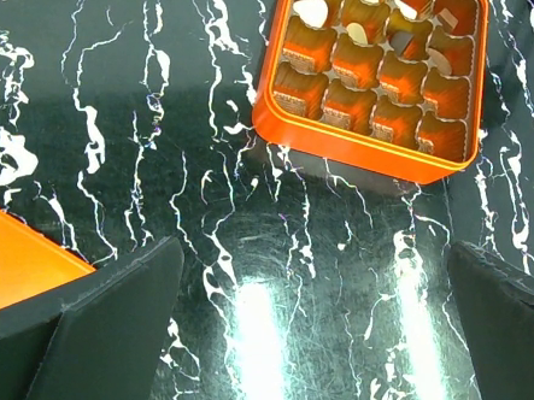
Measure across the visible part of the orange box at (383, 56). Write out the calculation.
Physical size: about 18.7 cm
Edges: (272, 25), (482, 84)
Apparent size = sqrt((482 - 272)^2 + (84 - 25)^2) = 218 px
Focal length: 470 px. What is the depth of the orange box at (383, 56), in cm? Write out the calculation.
Distance from the camera = focal length * physical size / apparent size = 470 * 18.7 / 218 = 40.3 cm
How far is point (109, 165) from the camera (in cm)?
35.1
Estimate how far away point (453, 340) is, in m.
0.414
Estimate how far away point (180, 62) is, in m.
0.386
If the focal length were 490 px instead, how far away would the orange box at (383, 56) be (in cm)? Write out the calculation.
Distance from the camera = focal length * physical size / apparent size = 490 * 18.7 / 218 = 42.0 cm
